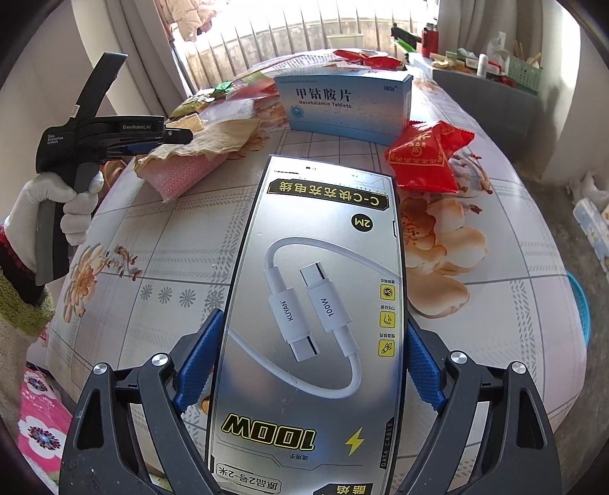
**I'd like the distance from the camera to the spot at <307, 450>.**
Depth: 0.067 m.

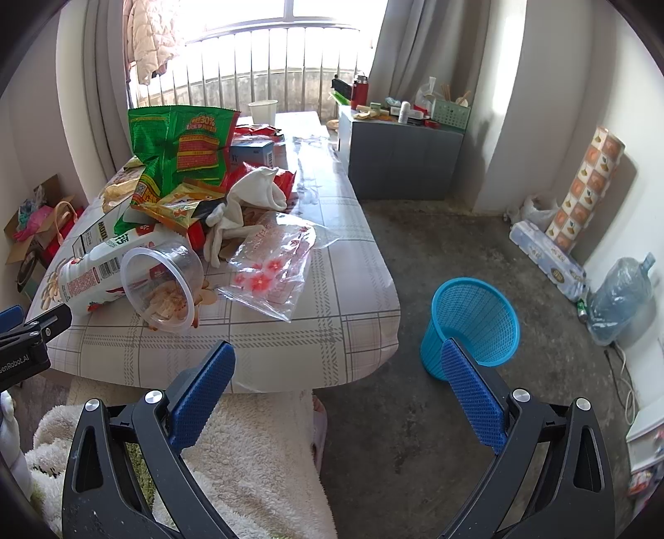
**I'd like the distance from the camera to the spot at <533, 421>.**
Depth: 0.050 m.

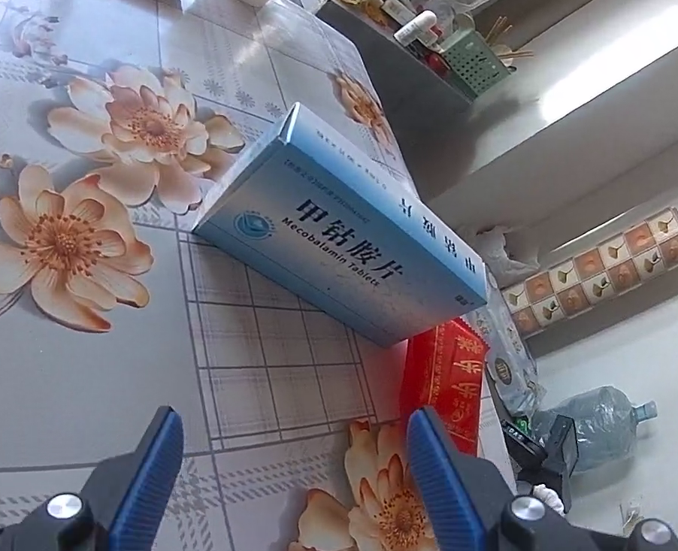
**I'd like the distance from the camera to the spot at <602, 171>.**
Depth: 1.442 m.

